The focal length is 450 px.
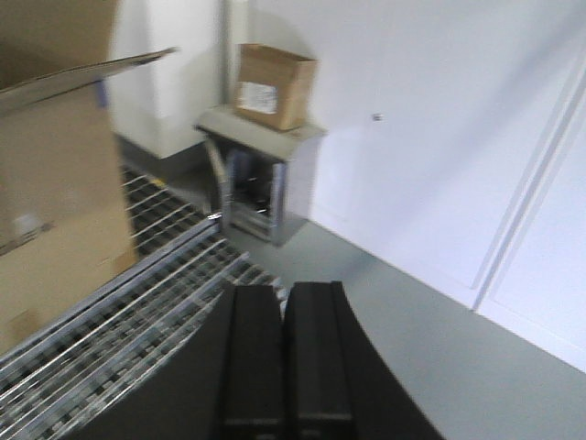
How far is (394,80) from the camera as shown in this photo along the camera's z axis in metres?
1.216

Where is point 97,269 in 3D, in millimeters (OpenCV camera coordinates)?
(-400, 150, 981)

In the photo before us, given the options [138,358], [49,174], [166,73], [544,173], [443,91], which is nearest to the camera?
[49,174]

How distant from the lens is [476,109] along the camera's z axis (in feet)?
3.630

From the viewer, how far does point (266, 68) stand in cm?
133.1

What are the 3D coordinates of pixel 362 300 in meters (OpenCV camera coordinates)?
(0.238, 0.302, 1.355)

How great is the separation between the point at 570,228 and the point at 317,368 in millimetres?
1196

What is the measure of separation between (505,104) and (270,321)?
3.699ft

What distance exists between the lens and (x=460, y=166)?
3.909 ft

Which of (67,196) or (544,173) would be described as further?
(544,173)

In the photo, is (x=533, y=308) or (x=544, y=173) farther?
(x=533, y=308)

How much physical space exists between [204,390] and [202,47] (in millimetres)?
1607

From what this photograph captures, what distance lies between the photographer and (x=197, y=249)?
1.228m

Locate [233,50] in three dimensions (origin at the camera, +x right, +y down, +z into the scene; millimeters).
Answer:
(-168, -514, 1566)

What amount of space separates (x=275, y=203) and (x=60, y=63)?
726 millimetres

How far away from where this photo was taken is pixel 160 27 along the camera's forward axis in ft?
4.700

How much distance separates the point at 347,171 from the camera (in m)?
1.451

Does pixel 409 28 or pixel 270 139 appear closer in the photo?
pixel 409 28

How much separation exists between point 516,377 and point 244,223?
0.910 meters

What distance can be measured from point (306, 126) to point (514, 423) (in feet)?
3.163

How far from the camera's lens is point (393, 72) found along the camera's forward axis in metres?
1.210

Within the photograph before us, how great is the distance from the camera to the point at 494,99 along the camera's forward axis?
1072mm

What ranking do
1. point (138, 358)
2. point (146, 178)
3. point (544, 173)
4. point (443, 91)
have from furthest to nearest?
point (146, 178), point (443, 91), point (544, 173), point (138, 358)
